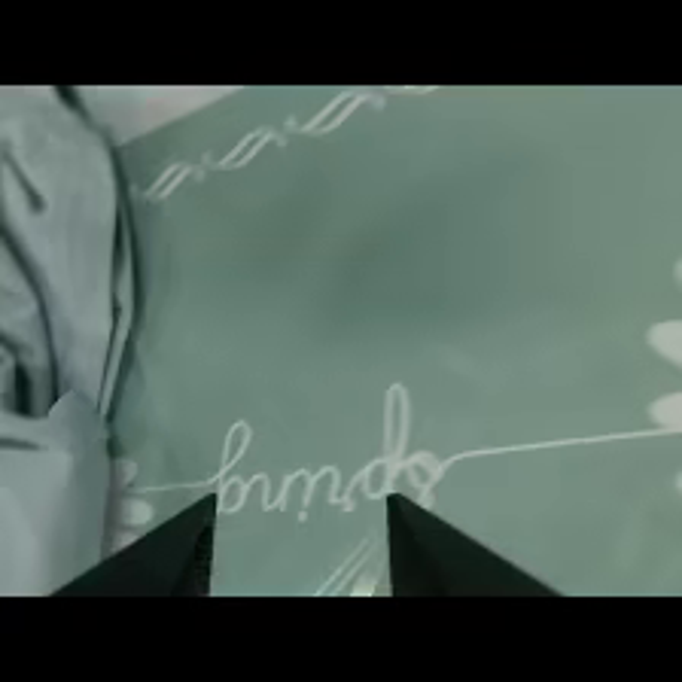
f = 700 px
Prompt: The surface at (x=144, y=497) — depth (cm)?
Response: Approx. 29.8 cm

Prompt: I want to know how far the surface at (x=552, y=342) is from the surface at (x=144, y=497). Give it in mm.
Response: Approx. 180 mm

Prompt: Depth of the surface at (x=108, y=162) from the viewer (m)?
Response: Approx. 0.262 m

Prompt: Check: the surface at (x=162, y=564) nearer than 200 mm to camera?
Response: Yes

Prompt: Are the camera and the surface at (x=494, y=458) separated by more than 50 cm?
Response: No

